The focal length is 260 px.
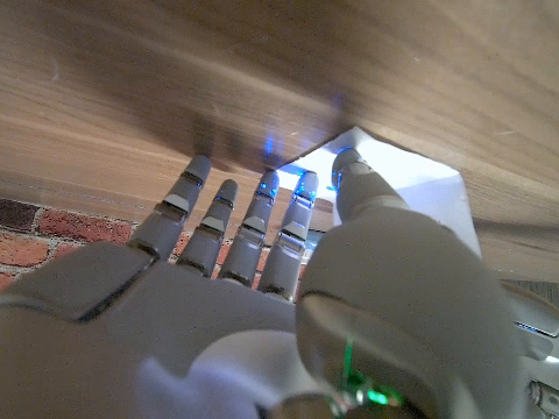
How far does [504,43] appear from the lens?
3.10 inches

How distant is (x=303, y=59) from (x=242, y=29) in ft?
0.071

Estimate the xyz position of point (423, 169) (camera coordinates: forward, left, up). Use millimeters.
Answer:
(152, -78, 20)

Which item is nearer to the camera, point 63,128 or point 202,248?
point 202,248

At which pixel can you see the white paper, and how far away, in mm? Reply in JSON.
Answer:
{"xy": [424, 191], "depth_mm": 164}

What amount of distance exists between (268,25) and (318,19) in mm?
14

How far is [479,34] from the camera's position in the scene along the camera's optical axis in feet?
0.252

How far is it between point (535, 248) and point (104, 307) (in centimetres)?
43.3

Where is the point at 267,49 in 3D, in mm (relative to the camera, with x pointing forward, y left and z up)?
(85, 4, 48)

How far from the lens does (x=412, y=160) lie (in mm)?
147

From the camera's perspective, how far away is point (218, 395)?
0.050 meters

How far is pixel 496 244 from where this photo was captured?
33.8cm

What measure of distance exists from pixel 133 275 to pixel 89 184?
0.300 metres

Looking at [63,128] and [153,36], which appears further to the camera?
[63,128]

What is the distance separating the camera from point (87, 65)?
99 mm

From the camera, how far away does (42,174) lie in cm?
27.0

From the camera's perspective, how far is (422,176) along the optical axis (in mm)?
155

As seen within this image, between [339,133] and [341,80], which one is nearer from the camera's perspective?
[341,80]
